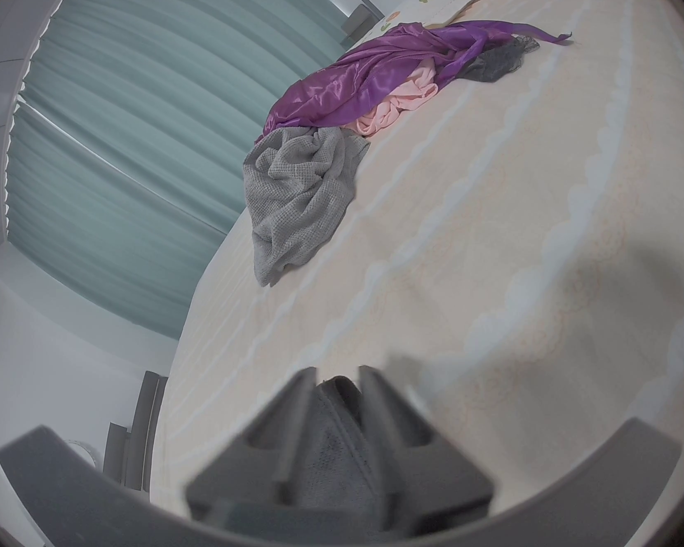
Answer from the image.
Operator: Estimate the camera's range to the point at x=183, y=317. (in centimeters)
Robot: 190.3 cm
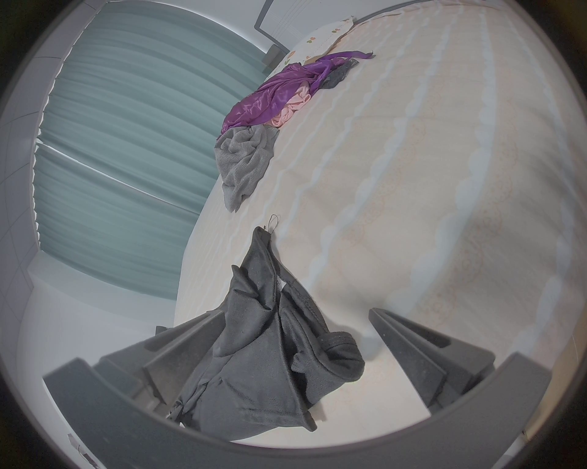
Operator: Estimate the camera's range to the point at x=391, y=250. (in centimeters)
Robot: 9.8 cm
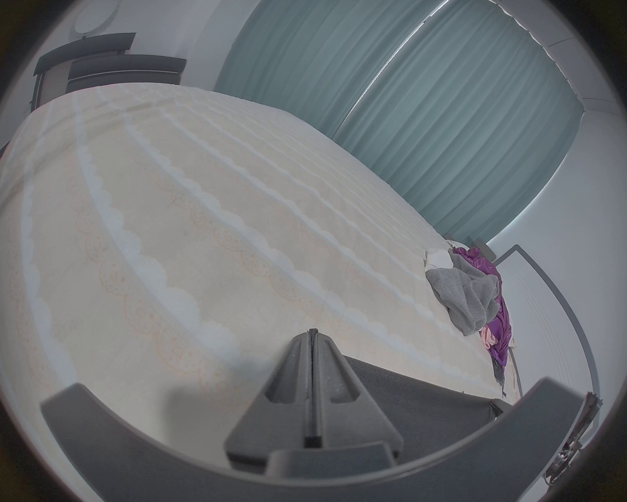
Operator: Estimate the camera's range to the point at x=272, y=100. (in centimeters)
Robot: 127.4 cm
